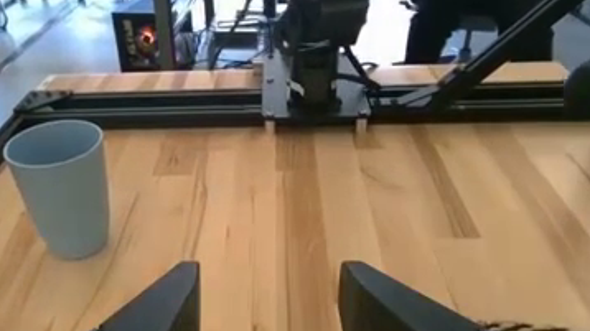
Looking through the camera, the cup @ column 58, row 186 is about 0.400 m away.
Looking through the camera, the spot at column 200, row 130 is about 0.666 m away.
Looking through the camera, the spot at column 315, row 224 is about 0.505 m away.
